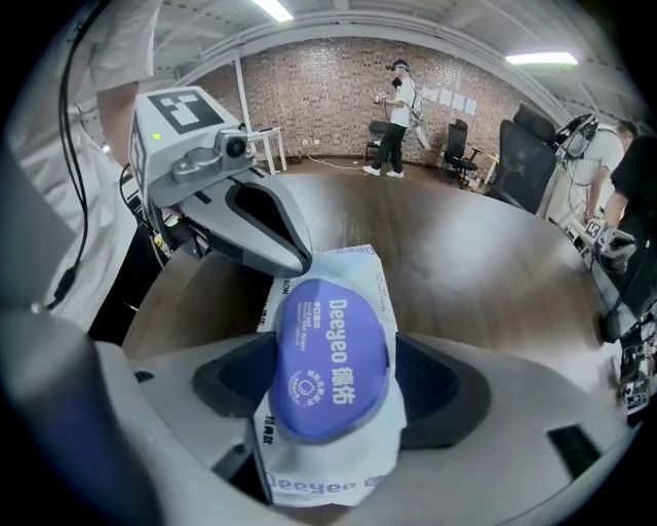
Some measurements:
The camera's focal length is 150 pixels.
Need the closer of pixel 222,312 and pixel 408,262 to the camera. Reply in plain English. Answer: Pixel 222,312 is the nearer one.
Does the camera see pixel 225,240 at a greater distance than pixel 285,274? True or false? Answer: false
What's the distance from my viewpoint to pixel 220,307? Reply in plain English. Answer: That's 5.8 inches.
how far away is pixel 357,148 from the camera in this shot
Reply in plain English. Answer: Maybe 108.4 inches.
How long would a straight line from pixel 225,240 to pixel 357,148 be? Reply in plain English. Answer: The distance is about 139.0 inches.
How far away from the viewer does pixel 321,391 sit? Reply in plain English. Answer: Its depth is about 2.7 inches.
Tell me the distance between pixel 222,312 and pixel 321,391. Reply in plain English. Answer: My estimate is 5.4 inches.
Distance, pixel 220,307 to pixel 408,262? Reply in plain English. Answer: 8.8 inches or so.
